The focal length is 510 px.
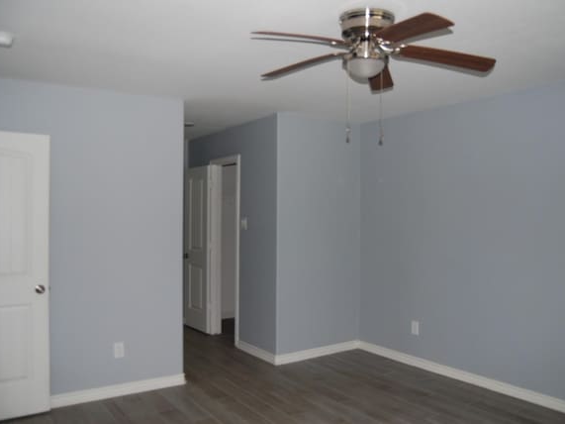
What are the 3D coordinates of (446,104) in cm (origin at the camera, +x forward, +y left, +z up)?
(449, -146, 95)

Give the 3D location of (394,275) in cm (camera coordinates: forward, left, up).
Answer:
(506, -112, -64)

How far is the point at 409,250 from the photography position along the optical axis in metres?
4.91

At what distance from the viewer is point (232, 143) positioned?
5.73m

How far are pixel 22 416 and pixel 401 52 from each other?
3486 millimetres

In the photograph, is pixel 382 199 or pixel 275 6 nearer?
pixel 275 6

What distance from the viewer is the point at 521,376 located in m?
3.96

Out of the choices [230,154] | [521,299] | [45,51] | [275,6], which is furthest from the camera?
[230,154]

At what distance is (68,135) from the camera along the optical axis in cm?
390

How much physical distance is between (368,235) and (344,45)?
3393mm

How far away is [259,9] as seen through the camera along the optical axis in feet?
7.97

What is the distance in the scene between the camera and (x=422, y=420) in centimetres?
358

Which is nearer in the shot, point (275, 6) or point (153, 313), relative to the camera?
point (275, 6)

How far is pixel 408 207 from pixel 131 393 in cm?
298

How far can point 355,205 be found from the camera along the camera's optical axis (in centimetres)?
545

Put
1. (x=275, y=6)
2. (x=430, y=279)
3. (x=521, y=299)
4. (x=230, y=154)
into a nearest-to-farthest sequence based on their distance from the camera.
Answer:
(x=275, y=6), (x=521, y=299), (x=430, y=279), (x=230, y=154)

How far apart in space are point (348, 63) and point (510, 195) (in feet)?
8.16

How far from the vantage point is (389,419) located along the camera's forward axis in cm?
361

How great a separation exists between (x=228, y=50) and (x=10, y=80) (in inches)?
69.5

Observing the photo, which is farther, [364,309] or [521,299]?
[364,309]

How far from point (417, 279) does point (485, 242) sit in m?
0.82

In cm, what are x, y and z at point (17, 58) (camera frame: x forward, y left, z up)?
(321, 166, 96)

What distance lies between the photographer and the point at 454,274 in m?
4.48
